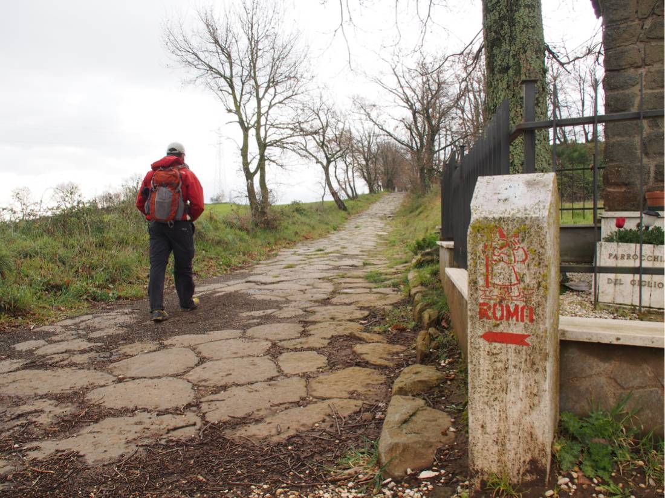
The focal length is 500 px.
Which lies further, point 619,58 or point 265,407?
point 619,58

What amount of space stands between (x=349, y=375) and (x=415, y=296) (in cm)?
200

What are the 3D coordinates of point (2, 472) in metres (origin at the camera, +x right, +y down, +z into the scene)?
(-1.48, 1.01, 2.23)

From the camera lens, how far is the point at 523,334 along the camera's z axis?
1.81 m

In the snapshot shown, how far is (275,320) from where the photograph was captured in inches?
197

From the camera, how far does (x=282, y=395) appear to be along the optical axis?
302cm

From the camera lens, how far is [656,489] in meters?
1.81

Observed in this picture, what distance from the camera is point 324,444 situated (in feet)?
7.93

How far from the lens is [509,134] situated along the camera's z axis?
2.57 metres

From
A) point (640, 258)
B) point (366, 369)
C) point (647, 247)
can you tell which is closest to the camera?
point (640, 258)

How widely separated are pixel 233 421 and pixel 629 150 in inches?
226

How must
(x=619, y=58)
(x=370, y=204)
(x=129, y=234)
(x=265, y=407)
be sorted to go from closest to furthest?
(x=265, y=407), (x=619, y=58), (x=129, y=234), (x=370, y=204)

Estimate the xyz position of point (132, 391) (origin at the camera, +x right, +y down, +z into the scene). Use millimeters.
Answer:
(-1283, 914, 3176)

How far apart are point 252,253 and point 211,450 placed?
31.7ft

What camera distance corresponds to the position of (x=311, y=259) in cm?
1048

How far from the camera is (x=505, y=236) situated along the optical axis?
1.83 m

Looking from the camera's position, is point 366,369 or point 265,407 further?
point 366,369

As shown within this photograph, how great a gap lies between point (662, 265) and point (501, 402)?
3.30 metres

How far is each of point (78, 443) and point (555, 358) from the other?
230 centimetres

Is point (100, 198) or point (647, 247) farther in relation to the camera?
point (100, 198)

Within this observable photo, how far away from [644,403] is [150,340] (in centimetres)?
377

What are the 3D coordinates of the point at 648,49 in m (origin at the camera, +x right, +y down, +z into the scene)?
(3.73, -2.35, 5.85)

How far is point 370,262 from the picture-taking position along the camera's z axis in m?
9.55
